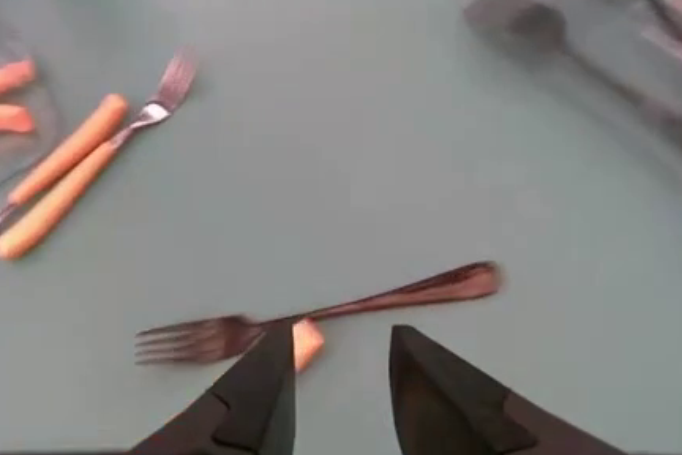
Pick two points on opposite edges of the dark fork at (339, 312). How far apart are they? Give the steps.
Actual span ≈ 22.1 cm
Edges: (138, 354), (501, 280)
Span in pixels = √((501 − 138)² + (354 − 280)²) = 370 px
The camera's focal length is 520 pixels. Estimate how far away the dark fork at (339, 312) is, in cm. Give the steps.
Depth = focal length × actual span ÷ span in pixels = 520 × 22.1 ÷ 370 = 31.1 cm
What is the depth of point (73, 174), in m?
0.371
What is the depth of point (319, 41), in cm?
36.3
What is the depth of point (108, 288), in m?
0.346
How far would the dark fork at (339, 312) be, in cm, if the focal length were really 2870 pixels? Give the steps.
Depth = focal length × actual span ÷ span in pixels = 2870 × 22.1 ÷ 370 = 171.4 cm
